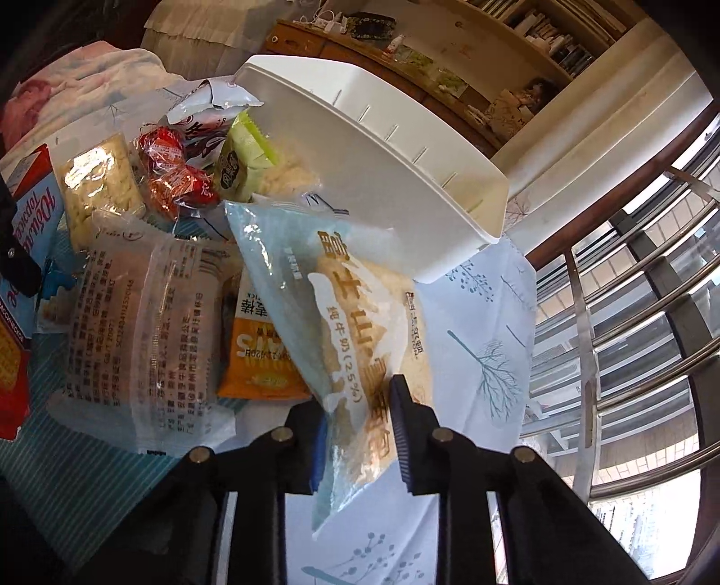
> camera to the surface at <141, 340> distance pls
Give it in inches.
~3.4 inches
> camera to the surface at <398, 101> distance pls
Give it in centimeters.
~33.1 centimeters
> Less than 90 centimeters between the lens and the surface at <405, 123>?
Yep
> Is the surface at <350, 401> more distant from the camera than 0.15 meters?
Nope
